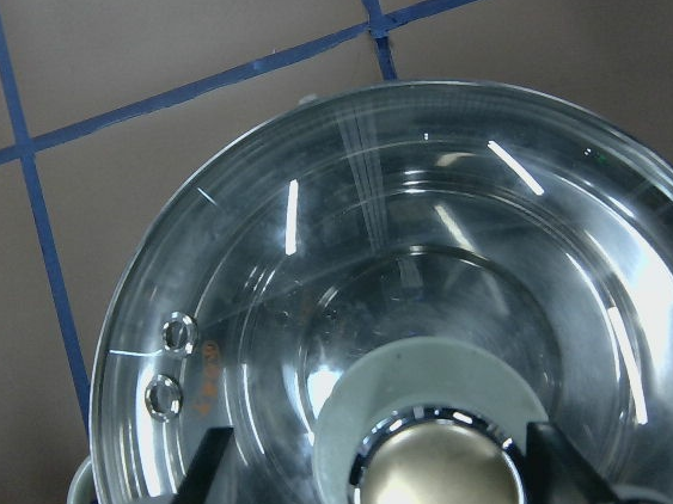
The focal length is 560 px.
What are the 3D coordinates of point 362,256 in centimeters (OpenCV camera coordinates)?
(1.3, 0.2, 27.9)

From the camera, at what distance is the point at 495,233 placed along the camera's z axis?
0.853ft

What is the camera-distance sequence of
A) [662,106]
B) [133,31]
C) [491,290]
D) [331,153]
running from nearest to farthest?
1. [331,153]
2. [491,290]
3. [662,106]
4. [133,31]

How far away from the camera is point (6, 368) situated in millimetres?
363

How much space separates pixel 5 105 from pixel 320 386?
283mm

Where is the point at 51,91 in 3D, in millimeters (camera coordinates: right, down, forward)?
(-187, -106, 364)

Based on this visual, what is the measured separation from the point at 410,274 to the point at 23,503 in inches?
11.57

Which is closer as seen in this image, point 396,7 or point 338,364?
point 338,364

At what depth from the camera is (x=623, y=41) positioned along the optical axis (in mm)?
315

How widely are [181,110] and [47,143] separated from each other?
94 mm

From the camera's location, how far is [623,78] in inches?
12.38

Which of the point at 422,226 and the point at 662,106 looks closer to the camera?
the point at 422,226

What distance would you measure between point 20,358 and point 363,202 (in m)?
0.261

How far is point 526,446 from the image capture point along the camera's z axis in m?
0.147

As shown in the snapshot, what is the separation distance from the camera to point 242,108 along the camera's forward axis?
0.346m

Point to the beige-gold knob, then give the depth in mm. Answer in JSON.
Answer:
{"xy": [434, 487], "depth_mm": 135}

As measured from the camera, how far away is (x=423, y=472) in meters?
0.135

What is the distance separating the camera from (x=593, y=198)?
0.208 metres
